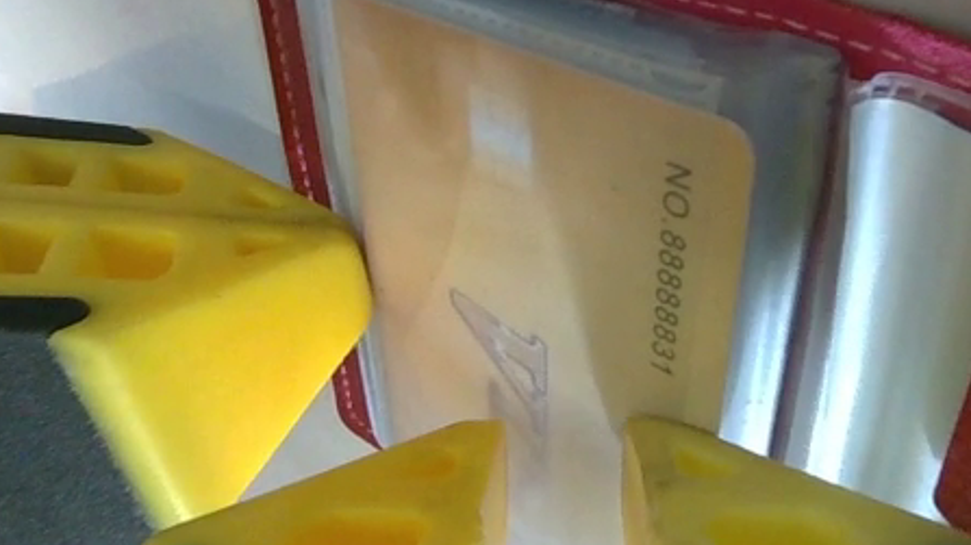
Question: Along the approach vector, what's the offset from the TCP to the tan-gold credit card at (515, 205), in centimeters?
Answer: 1.1 centimeters ahead.

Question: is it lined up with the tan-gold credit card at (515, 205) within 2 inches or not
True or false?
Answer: true

